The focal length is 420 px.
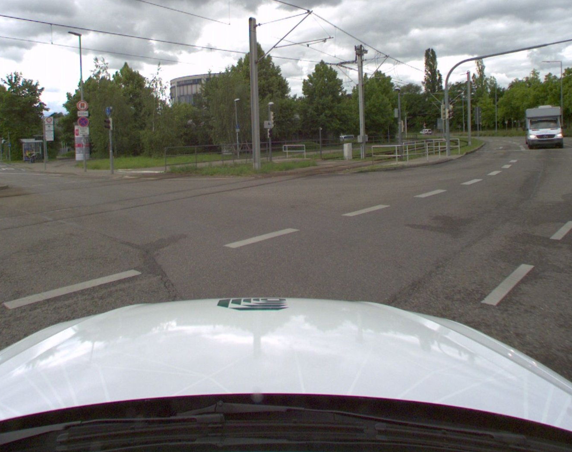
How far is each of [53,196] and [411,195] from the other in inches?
435

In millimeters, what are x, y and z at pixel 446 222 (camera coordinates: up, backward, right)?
(104, -7686, 2724)

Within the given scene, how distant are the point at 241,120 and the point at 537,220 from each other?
30.7 m

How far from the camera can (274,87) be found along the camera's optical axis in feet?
131

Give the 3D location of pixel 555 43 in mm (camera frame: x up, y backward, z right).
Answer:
(9871, -22916, 14643)

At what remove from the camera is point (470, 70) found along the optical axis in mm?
38784

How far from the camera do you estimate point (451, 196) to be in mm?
10552

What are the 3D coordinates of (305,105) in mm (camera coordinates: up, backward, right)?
(14966, -51472, 2383)

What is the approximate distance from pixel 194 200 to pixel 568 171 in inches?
503

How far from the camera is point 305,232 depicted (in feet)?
23.6

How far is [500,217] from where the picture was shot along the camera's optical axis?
8025 millimetres

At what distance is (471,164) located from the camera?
19606 mm

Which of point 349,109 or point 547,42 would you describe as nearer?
point 547,42

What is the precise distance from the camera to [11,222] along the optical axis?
881 centimetres

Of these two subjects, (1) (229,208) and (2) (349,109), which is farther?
(2) (349,109)

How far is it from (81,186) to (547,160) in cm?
2046

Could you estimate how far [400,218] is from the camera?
814 centimetres

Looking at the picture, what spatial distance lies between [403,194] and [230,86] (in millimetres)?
27763

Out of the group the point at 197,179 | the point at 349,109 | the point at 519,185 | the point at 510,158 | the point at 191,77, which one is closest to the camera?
the point at 519,185

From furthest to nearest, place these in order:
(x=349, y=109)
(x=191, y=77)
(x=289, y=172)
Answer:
(x=191, y=77)
(x=349, y=109)
(x=289, y=172)

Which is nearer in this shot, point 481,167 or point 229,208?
point 229,208

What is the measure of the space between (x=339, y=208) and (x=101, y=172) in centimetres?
1875

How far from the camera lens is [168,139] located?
33748mm
